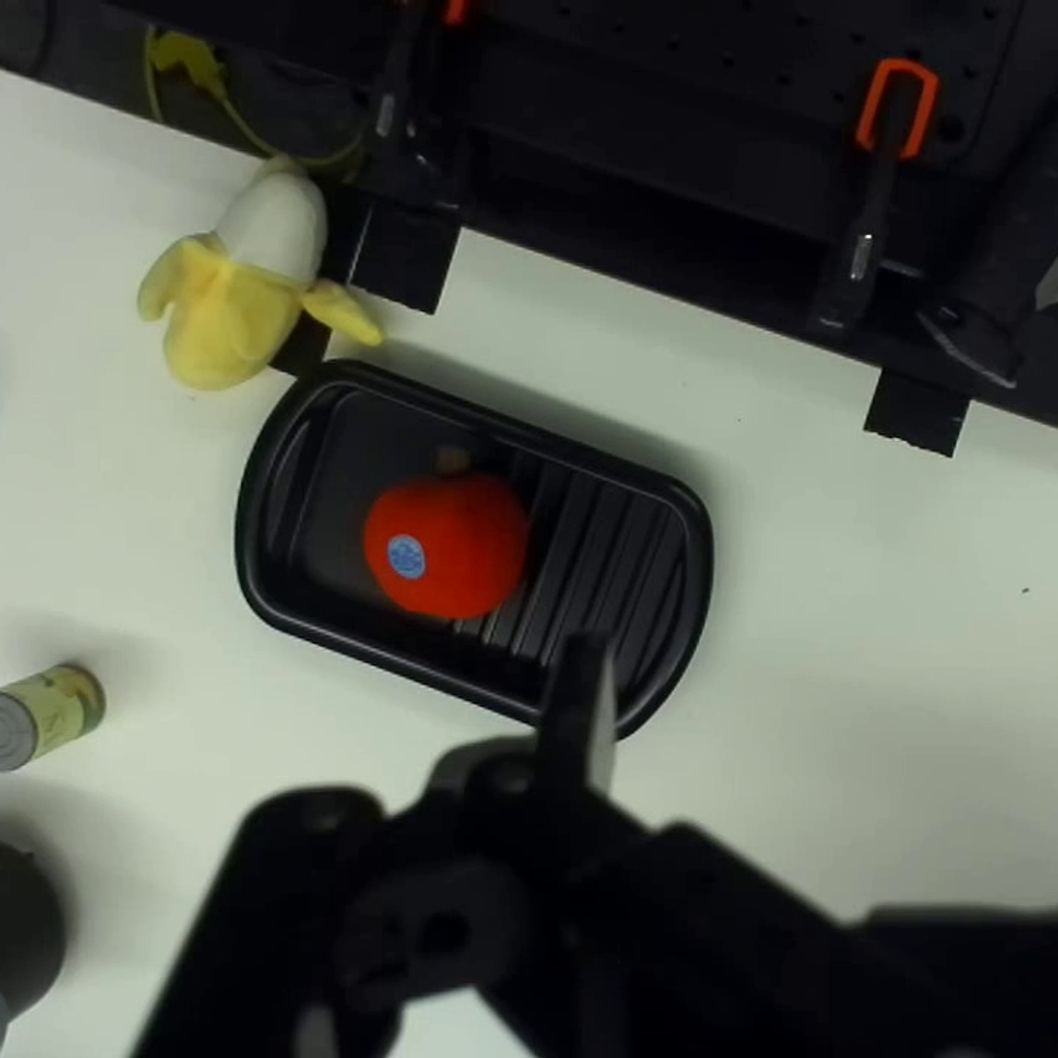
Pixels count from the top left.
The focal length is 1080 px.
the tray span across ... 15 cm
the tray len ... 26 cm
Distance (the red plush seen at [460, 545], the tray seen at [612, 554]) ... 9 cm
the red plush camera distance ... 52 cm
